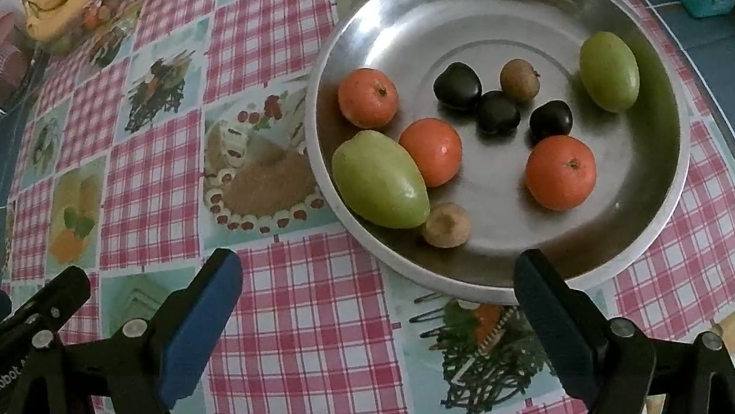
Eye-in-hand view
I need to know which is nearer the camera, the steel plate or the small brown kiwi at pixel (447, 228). the small brown kiwi
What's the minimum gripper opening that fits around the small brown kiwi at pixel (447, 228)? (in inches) around 0.9 inches
